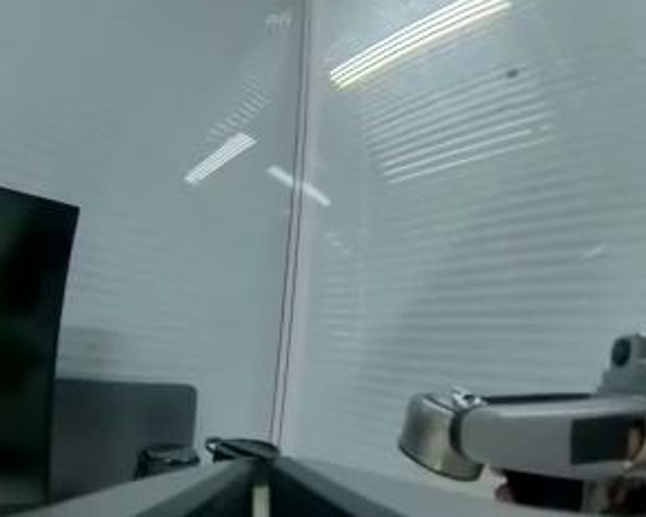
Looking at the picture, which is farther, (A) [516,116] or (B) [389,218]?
(B) [389,218]

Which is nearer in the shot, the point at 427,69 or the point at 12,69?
the point at 12,69

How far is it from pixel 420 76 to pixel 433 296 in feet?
1.46

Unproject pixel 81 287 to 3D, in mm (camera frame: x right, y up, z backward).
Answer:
(-370, -38, -427)

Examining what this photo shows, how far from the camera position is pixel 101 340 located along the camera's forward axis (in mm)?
437

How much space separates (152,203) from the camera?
1.778 ft

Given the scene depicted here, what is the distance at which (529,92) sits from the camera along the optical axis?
0.51 m

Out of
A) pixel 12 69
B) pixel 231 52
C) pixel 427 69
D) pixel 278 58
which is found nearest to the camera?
pixel 12 69

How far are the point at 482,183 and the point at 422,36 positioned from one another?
0.38 metres

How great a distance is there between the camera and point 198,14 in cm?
68.3

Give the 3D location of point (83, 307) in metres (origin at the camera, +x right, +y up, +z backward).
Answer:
(-0.366, -0.070, -0.425)

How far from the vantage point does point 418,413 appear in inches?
6.64

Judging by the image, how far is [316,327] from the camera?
27.81 inches

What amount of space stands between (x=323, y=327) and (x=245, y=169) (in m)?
0.38

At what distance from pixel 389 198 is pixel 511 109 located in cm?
26.5

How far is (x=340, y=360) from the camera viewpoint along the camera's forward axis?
646 mm

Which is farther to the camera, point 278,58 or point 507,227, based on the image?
point 278,58

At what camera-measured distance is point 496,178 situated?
0.53 m

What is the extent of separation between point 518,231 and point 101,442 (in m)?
0.68

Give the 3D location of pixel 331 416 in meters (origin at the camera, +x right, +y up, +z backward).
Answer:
(0.026, -0.309, -0.620)

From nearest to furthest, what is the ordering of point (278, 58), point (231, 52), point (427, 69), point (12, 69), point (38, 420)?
1. point (38, 420)
2. point (12, 69)
3. point (427, 69)
4. point (231, 52)
5. point (278, 58)

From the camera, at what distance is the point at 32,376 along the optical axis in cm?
24.6

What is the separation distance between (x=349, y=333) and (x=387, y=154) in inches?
14.46
